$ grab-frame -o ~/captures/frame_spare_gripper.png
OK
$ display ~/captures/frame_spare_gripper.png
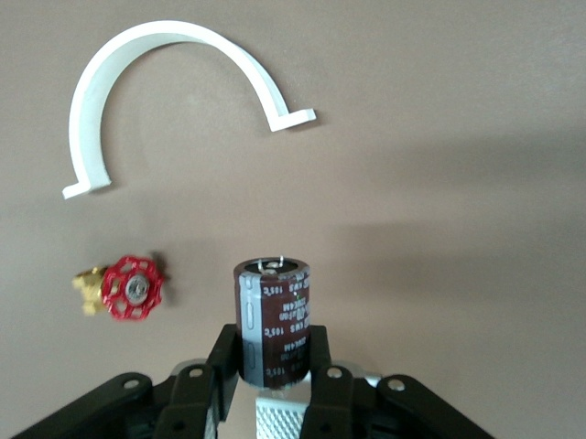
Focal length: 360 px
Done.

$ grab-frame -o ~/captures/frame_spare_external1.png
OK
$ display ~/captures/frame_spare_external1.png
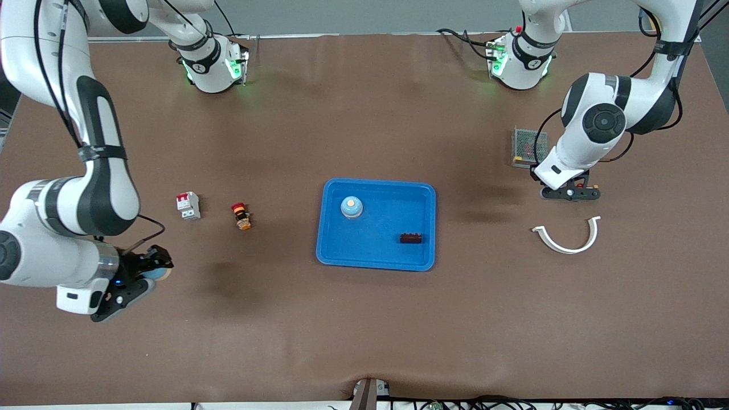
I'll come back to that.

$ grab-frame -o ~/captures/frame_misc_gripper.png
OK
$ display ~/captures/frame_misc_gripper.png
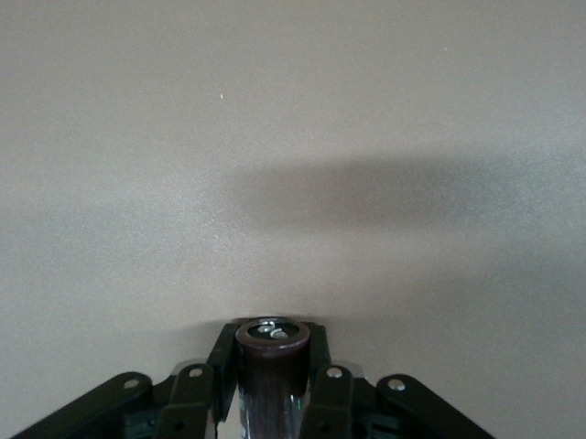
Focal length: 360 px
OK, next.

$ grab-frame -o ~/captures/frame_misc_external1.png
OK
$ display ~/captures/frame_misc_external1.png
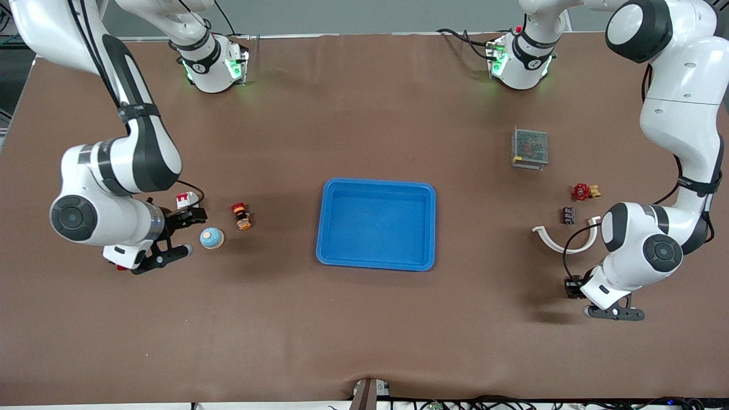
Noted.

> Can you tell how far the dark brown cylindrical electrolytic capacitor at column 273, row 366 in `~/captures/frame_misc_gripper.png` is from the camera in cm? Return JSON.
{"estimate_cm": 13.0}
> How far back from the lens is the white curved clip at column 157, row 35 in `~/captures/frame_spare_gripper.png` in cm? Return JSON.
{"estimate_cm": 23.1}
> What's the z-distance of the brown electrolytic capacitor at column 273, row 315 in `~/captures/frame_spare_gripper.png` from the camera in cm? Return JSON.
{"estimate_cm": 12.8}
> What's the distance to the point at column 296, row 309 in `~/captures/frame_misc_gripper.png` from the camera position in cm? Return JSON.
{"estimate_cm": 16.0}
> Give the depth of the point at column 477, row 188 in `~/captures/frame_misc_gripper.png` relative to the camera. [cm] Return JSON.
{"estimate_cm": 15.3}
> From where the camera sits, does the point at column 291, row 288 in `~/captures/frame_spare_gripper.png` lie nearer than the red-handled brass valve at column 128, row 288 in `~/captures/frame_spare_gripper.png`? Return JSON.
{"estimate": true}
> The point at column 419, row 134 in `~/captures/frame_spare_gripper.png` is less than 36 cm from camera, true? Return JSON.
{"estimate": true}
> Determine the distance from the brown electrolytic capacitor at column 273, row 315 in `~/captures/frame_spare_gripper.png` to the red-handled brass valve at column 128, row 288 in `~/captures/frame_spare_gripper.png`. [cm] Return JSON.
{"estimate_cm": 18.0}
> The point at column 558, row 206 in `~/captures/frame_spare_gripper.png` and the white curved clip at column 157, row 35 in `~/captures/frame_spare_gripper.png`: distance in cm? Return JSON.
{"estimate_cm": 28.7}
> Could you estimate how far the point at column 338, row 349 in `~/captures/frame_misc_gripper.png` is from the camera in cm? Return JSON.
{"estimate_cm": 16.0}
